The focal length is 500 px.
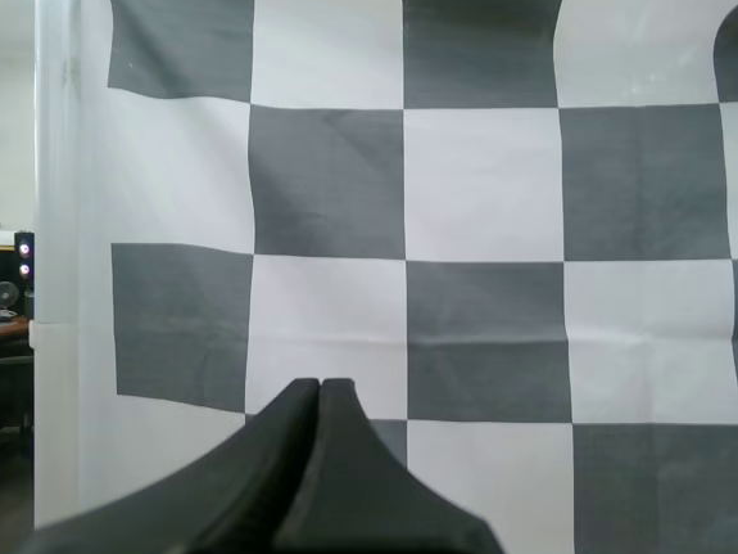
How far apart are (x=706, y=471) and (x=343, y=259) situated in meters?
0.40

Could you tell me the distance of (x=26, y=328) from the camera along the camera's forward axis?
114.09 inches

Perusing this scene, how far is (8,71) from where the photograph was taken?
12.025 ft

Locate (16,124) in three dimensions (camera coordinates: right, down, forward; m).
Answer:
(-2.606, -1.130, 3.682)

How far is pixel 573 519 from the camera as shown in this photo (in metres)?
0.46

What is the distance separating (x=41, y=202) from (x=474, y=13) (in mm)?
477

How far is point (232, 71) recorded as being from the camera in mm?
517

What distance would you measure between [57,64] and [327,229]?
31.8 cm

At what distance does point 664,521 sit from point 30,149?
4.41 m

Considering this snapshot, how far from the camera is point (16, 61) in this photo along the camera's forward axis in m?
3.66

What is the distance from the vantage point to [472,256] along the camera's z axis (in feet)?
1.62

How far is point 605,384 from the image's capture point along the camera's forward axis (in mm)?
477

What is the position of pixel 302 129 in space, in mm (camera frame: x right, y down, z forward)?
(-68, -151, 511)

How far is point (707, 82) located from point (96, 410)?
710mm

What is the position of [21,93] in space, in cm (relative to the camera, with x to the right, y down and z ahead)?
(-256.0, -135.3, 366.7)

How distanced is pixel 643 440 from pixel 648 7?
432mm

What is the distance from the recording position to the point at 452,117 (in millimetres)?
508

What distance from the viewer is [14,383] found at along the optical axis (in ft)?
8.35
